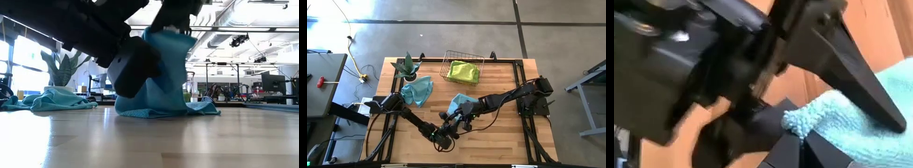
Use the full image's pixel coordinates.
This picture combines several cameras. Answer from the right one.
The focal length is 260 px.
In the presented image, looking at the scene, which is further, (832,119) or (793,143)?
(832,119)

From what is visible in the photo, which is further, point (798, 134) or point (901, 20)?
point (901, 20)

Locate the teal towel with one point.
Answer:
[797,121]

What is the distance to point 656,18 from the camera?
11.3 cm

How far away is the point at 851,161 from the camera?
2.86 inches

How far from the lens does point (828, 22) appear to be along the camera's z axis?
0.134 m

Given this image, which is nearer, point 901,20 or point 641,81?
point 641,81

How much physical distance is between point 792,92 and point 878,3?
0.131m

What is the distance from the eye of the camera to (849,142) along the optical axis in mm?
137

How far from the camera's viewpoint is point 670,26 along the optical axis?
0.391 feet

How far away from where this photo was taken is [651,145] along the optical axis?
316 mm

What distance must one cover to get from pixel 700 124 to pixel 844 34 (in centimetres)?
21.0

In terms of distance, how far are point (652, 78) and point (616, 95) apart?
0.021 meters

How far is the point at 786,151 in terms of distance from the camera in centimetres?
8.1

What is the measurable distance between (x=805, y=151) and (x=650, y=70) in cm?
7.3

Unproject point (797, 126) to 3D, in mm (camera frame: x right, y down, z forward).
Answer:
(14, 18, 105)

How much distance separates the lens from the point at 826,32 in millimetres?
132

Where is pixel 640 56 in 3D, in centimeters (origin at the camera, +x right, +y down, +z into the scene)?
(-5.1, -1.1, 10.9)
